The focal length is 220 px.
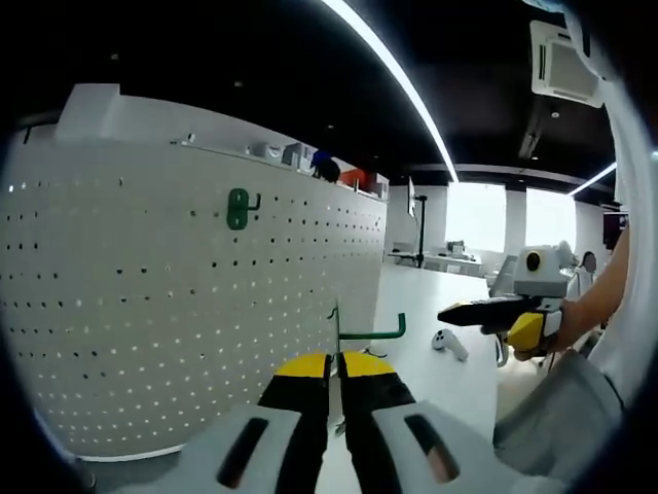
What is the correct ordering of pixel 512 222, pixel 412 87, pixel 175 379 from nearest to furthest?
1. pixel 175 379
2. pixel 412 87
3. pixel 512 222

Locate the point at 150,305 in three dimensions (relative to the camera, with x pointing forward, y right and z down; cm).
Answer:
(14.8, -17.1, 5.1)

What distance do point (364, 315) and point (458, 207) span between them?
546.2 cm

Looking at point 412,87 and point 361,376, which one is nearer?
point 361,376

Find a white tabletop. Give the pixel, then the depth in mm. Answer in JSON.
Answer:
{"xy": [432, 309], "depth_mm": 842}

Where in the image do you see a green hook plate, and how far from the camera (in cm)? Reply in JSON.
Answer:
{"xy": [239, 208], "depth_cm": 21.5}

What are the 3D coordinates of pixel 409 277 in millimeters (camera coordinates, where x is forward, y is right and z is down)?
(1512, 568, 189)

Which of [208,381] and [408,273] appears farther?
[408,273]

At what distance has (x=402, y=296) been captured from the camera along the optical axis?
3.364 feet

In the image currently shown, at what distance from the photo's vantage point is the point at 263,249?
0.251 m

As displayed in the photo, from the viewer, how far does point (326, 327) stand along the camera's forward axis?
1.219 feet

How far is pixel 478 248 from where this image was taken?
4512 mm

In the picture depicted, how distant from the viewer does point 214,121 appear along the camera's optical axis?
6.928ft

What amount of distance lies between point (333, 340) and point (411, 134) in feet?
12.670

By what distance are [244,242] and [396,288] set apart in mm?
1086

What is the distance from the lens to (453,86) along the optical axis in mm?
1835

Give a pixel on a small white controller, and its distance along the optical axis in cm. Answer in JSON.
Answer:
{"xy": [448, 343], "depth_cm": 48.6}

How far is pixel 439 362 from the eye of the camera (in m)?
0.445

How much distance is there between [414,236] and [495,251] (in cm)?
219.0

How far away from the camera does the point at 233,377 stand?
0.227 metres
